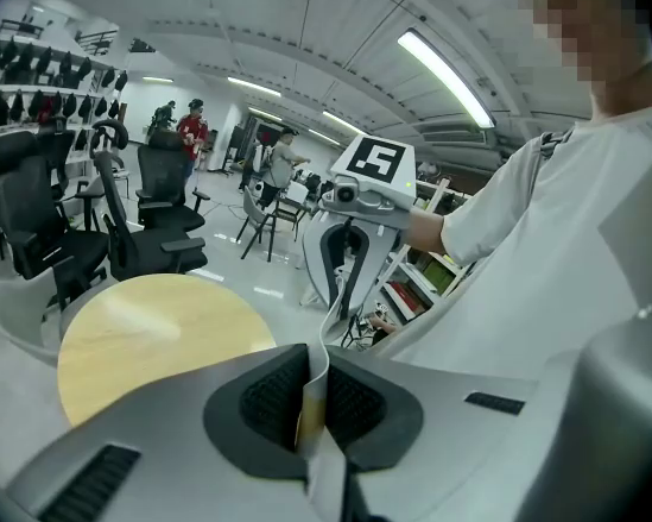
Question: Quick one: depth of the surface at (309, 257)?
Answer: about 16.8 centimetres

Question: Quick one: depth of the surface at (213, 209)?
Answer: about 268.3 centimetres

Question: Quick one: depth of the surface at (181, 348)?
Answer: about 34.6 centimetres

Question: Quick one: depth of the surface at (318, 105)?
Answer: about 356.0 centimetres

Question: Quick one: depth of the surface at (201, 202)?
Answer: about 271.1 centimetres

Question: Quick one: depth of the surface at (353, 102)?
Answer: about 297.3 centimetres

